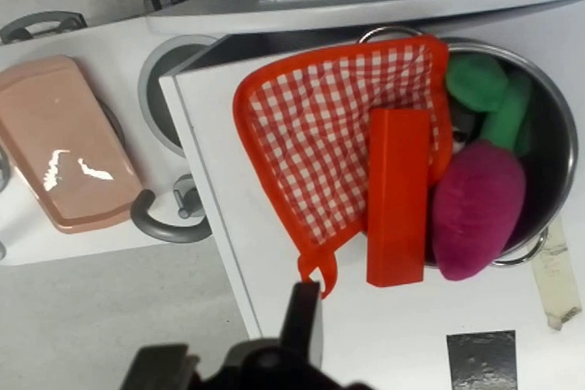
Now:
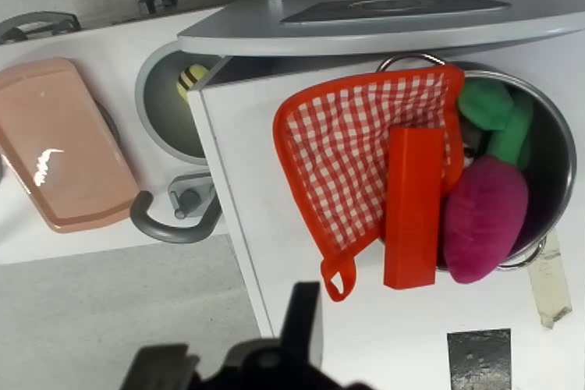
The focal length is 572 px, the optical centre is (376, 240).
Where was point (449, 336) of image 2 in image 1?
[449, 338]
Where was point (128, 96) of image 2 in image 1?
[131, 93]
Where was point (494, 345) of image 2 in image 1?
[498, 348]
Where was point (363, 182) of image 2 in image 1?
[342, 170]
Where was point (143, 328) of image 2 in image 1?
[160, 330]
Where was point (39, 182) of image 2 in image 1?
[50, 183]
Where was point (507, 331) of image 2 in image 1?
[511, 333]
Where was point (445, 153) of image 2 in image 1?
[433, 137]
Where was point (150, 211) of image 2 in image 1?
[151, 210]
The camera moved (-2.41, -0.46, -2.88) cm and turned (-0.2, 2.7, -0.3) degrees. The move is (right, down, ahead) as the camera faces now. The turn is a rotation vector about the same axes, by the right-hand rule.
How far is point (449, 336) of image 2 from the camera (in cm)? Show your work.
Same point in image 1: (449, 338)
Lens distortion: small
Corrected for the turn = (449, 338) rotated by (0.2, -2.7, 0.3) degrees = (421, 336)
Parallax in x = 421 − 449 = -28 px
Pixels from centre = 421 − 376 = 45 px
Depth = (focal length × move right − pixels from centre × move ahead) ÷ parallax = (572 × (-2.41) − 45 × (-2.88)) ÷ (-28) = (-1378.52 − (-129.6)) ÷ (-28) = -1248.92 ÷ (-28) = 44.6 cm
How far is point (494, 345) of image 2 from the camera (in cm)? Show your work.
Same point in image 1: (498, 348)
Lens distortion: small
Corrected for the turn = (498, 348) rotated by (0.2, -2.7, 0.3) degrees = (469, 346)
Parallax in x = 469 − 494 = -25 px
Pixels from centre = 469 − 376 = 93 px
Depth = (focal length × move right − pixels from centre × move ahead) ÷ parallax = (572 × (-2.41) − 93 × (-2.88)) ÷ (-25) = (-1378.52 − (-267.84)) ÷ (-25) = -1110.68 ÷ (-25) = 44.4 cm
